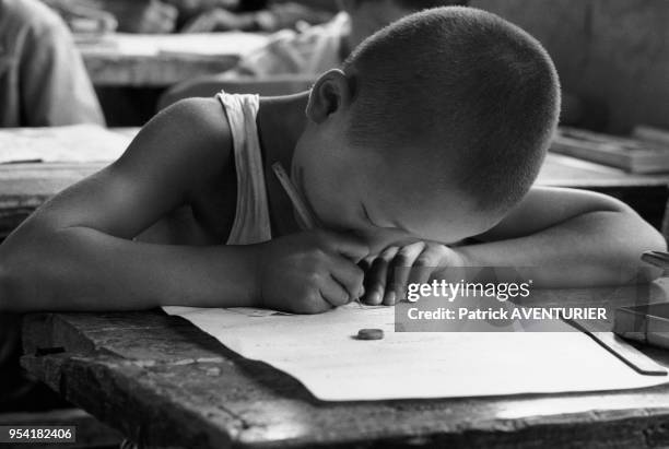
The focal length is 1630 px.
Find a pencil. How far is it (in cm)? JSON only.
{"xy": [297, 201], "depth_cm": 131.1}
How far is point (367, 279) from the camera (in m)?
1.292
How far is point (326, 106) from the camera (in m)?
1.249
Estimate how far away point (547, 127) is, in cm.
118.6
